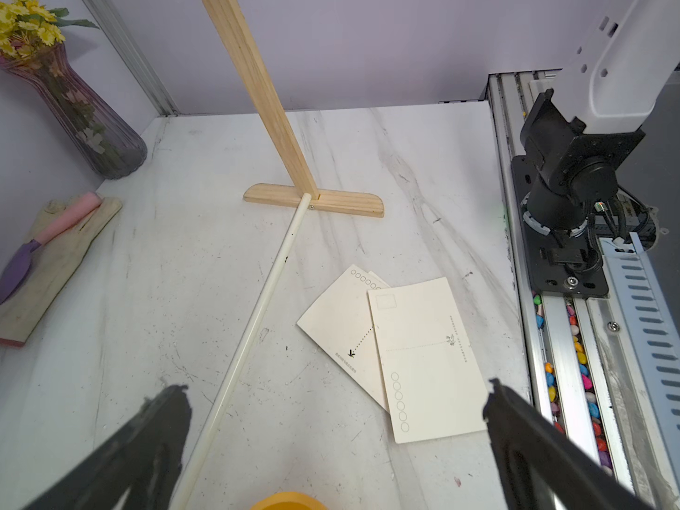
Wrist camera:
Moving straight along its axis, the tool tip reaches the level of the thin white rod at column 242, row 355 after 188 millimetres.
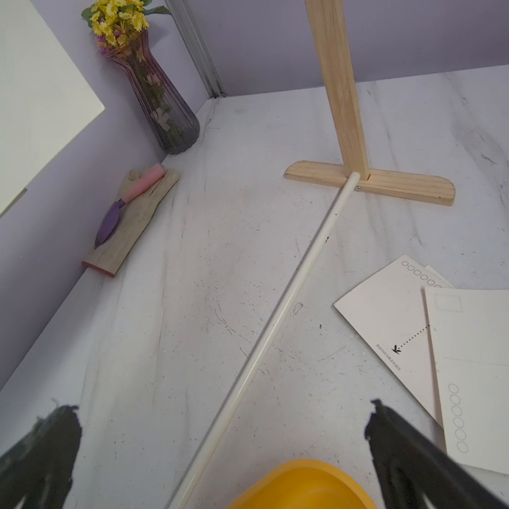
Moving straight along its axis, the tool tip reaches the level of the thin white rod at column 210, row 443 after 127 millimetres.
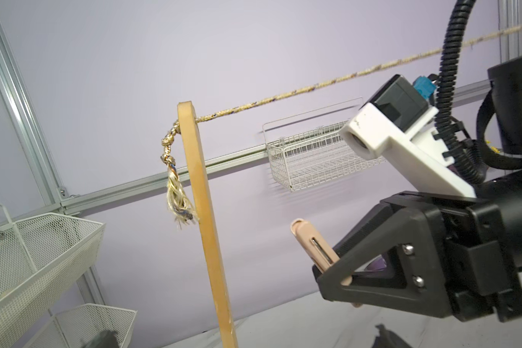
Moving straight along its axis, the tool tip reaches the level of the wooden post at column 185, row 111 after 152 millimetres.
